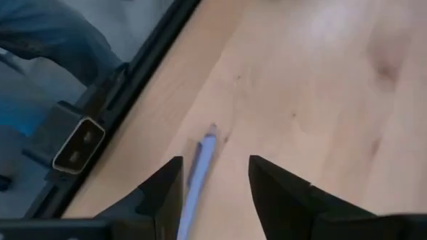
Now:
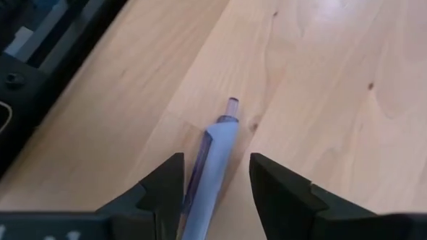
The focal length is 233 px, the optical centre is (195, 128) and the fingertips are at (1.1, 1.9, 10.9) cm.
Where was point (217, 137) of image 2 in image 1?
[204, 145]
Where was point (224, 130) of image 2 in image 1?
[208, 142]
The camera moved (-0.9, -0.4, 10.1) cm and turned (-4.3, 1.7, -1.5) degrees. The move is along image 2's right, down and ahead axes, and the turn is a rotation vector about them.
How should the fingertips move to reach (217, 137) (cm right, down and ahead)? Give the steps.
In image 1: (204, 145)
Lens distortion: small
With the camera's turn undone = (204, 145) rotated by (4.3, -1.7, 1.5) degrees = (197, 128)
Disparity in x = 197 - 217 = -20 px
Pixels from centre = 197 - 195 = 2 px
Depth = (focal length * move right - pixels from centre * move ahead) / disparity = (233 * (-0.9) - 2 * 10.1) / (-20) = (-209.7 - 20.2) / (-20) = -229.9 / (-20) = 11.5 cm
Right of the camera = (x - centre x) * depth / focal length = (217 - 195) * 11.5 / 233 = 1.1 cm
Down from the camera = (y - centre y) * depth / focal length = (137 - 128) * 11.5 / 233 = 0.4 cm
From the fingertips = (right, down, depth) - fingertips = (1.1, 0.4, 11.5) - (1.1, 1.9, 10.9) = (0.0, -1.5, 0.6) cm
If I closed now, would that point be between the fingertips? maybe
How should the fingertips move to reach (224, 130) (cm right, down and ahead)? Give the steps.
In image 1: (208, 142)
Lens distortion: small
With the camera's turn undone = (208, 142) rotated by (4.3, -1.7, 1.5) degrees = (201, 125)
Disparity in x = 201 - 224 = -23 px
Pixels from centre = 201 - 195 = 6 px
Depth = (focal length * move right - pixels from centre * move ahead) / disparity = (233 * (-0.9) - 6 * 10.1) / (-23) = (-209.7 - 60.6) / (-23) = -270.3 / (-23) = 11.8 cm
Right of the camera = (x - centre x) * depth / focal length = (224 - 195) * 11.8 / 233 = 1.5 cm
Down from the camera = (y - centre y) * depth / focal length = (130 - 128) * 11.8 / 233 = 0.1 cm
From the fingertips = (right, down, depth) - fingertips = (1.5, 0.1, 11.8) - (1.1, 1.9, 10.9) = (0.4, -1.8, 0.9) cm
If I closed now, would that point be between the fingertips? maybe
